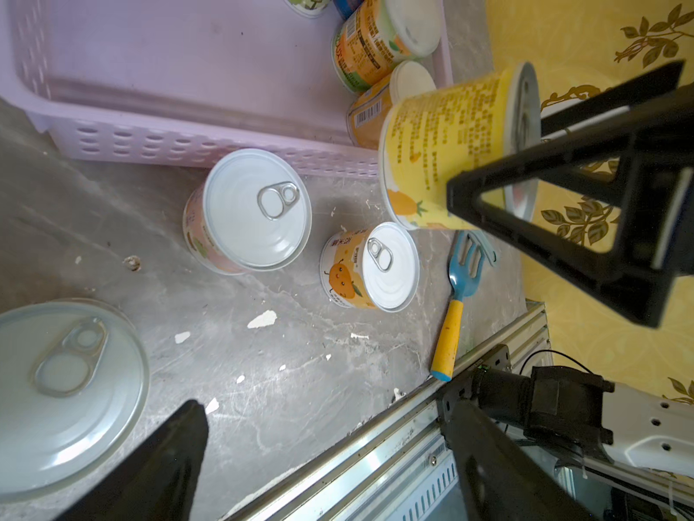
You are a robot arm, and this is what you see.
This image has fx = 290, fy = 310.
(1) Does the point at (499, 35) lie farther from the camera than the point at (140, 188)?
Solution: yes
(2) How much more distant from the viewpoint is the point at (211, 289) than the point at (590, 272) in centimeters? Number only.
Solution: 11.1
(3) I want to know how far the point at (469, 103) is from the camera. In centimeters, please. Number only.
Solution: 13.4
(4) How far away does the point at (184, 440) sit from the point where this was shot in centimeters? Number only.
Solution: 8.5
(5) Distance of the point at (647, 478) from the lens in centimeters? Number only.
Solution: 29.8
